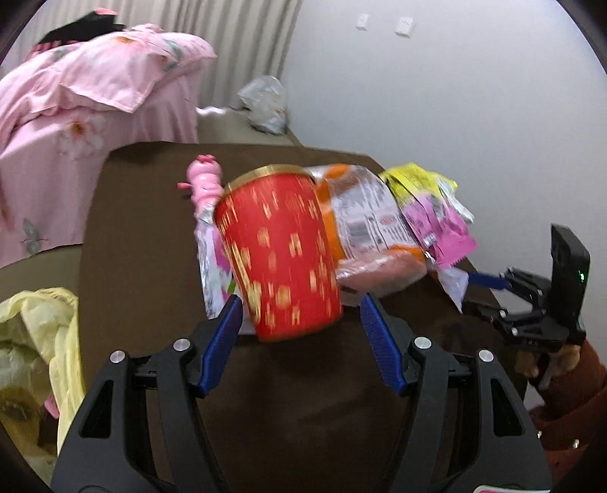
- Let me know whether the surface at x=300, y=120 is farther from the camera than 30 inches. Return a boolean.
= true
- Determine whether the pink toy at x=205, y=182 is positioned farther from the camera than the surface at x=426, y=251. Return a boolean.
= true
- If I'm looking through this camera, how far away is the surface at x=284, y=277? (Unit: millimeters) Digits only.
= 111
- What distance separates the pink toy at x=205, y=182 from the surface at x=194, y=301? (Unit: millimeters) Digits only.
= 123
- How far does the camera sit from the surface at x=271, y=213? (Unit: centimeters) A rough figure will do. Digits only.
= 12
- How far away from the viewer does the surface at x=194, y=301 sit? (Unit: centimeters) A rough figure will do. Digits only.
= 16
